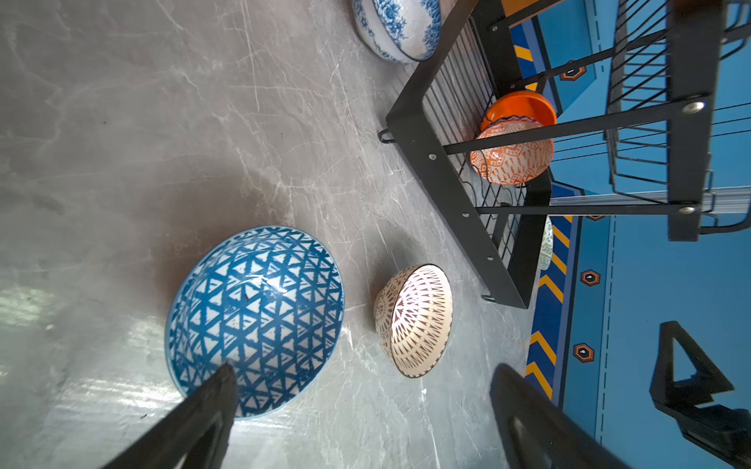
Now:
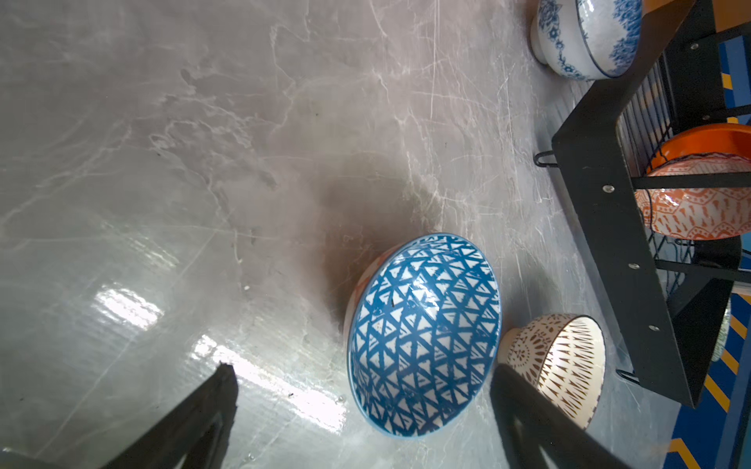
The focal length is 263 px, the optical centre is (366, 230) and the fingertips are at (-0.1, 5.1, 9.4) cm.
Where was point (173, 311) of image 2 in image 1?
out of view
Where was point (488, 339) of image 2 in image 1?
[336, 306]
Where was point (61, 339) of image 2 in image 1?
out of view
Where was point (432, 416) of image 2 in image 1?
[290, 387]
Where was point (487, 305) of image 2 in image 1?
[330, 277]
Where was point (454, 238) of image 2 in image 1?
[276, 228]
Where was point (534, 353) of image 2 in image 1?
[388, 305]
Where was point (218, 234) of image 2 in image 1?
out of view
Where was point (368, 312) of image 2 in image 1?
[218, 312]
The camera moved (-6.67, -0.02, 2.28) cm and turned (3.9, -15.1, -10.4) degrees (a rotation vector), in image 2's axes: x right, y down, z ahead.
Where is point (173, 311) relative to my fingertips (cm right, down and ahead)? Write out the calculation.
In image 1: out of view, so can't triangulate
Depth: about 14.8 cm
Right of the camera: about -10.9 cm
Down from the camera: about 4.3 cm
Offset = (right, down, depth) - fingertips = (-10.9, 4.3, 14.8) - (-0.1, 5.1, 9.4) = (-10.8, -0.8, 5.4) cm
Is that point where the fingertips would close? no
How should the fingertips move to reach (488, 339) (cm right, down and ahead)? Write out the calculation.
In image 1: (336, 306)
Lens distortion: small
Without the rotation = (336, 306) rotated by (-3.9, 15.1, 10.4) degrees = (390, 325)
Disparity in x = 390 - 488 = -98 px
Pixels from centre = 390 - 366 = 24 px
Depth = (focal length * move right - pixels from centre * move ahead) / disparity = (263 * (-6.67) - 24 * 2.28) / (-98) = (-1754.21 - 54.72) / (-98) = -1808.93 / (-98) = 18.5 cm
Right of the camera: about 8.6 cm
Down from the camera: about 7.1 cm
Offset = (right, down, depth) - fingertips = (8.6, 7.1, 18.5) - (-0.1, 5.1, 9.4) = (8.7, 2.0, 9.1) cm
Is that point where the fingertips would close? no
